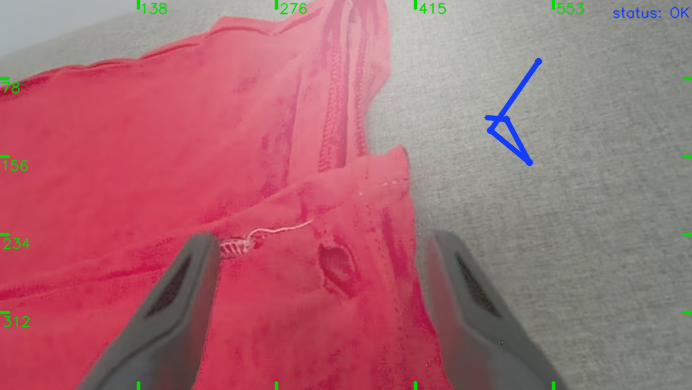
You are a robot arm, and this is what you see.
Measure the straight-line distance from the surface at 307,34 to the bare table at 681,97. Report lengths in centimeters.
15.2 cm
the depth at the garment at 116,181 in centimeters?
21.6 cm
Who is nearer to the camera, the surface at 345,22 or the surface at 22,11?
the surface at 345,22
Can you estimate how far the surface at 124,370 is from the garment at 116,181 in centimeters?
16.1 cm
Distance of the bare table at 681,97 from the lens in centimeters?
18.4 cm
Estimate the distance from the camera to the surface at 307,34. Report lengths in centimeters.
23.6 cm
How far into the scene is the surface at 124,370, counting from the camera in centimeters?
7.4 cm
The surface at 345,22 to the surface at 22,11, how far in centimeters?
43.3 cm
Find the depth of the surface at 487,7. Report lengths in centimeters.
23.3 cm
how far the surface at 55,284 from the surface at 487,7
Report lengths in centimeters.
21.8 cm
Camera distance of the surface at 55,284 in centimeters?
18.9 cm
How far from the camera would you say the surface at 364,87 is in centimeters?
20.6 cm
